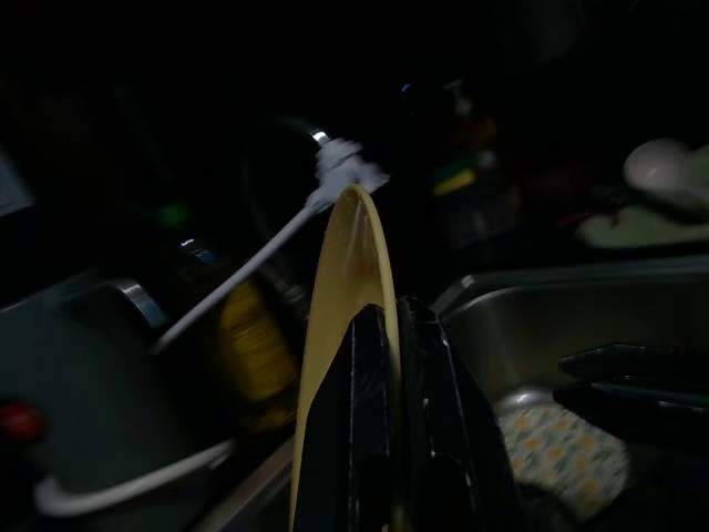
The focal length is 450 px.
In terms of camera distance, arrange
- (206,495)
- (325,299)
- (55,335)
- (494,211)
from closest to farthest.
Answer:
(325,299)
(55,335)
(206,495)
(494,211)

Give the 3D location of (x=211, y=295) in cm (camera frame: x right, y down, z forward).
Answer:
(-14.0, 3.2, 42.9)

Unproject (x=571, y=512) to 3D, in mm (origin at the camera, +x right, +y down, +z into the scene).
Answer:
(227, 267, 474)

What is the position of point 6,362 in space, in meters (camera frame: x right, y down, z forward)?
(-0.258, 0.075, 0.329)

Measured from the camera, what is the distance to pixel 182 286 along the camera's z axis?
0.45 meters

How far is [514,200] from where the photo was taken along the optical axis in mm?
778

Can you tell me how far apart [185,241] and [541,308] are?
45.1cm

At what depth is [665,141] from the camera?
63.7 centimetres

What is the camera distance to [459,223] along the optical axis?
0.78 m

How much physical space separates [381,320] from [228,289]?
357 mm

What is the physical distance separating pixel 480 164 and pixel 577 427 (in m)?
0.45

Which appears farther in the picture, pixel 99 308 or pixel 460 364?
pixel 99 308

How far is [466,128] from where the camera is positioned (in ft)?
2.68

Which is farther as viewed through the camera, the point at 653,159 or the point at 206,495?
the point at 653,159

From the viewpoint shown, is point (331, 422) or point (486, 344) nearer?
point (331, 422)

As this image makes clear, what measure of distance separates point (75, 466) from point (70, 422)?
37 mm

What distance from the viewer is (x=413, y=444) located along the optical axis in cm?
6.9

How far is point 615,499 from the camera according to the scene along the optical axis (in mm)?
478

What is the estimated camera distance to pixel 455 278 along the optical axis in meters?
0.69

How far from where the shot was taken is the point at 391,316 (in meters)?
0.09

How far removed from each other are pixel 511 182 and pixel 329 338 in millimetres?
646

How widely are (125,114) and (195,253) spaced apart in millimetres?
178

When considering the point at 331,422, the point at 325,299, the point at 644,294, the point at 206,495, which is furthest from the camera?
the point at 644,294
